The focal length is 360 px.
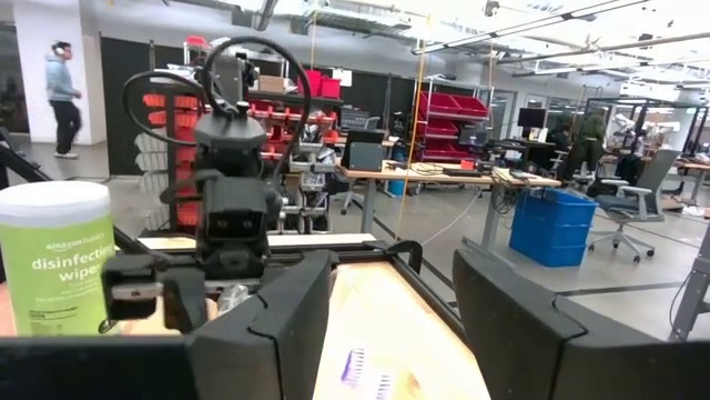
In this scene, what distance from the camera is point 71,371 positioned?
1.41 inches

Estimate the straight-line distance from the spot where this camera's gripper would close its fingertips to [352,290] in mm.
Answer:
601

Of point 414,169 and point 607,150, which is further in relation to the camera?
point 607,150

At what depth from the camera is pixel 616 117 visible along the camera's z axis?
209.73 inches

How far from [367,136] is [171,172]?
4.545ft

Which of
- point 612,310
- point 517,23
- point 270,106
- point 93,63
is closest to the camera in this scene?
point 270,106

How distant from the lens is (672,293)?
9.103 feet

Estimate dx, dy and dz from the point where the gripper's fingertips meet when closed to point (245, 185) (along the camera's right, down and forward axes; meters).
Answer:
(-0.102, -0.032, 0.187)

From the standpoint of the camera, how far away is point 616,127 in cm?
530.9

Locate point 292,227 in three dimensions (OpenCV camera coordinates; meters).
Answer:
(-0.445, 0.176, 2.498)

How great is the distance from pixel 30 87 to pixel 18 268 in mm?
5684

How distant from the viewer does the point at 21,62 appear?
4367 mm

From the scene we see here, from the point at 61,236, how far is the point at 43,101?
5641 mm

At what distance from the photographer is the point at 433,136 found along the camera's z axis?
4.953 meters

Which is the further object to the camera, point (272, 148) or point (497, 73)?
point (497, 73)

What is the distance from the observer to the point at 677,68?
5.486 m

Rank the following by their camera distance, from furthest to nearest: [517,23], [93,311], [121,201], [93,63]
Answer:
[517,23]
[93,63]
[121,201]
[93,311]

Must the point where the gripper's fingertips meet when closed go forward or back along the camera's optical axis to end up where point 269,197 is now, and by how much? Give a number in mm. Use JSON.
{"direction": "forward", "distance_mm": 190}

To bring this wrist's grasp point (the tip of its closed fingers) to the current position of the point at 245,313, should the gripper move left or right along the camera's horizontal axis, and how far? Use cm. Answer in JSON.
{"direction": "left", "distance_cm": 3.1}

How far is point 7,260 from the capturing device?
401mm

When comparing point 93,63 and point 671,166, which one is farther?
point 93,63

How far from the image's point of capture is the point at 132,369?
1.40 inches

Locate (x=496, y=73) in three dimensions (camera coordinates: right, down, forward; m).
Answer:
(2.200, -2.007, 5.603)

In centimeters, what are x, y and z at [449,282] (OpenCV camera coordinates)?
(68.5, 59.1, 262.2)

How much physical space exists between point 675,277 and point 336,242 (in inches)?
143.12

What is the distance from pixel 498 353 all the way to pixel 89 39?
6.071 metres

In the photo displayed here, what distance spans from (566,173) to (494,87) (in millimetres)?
1717
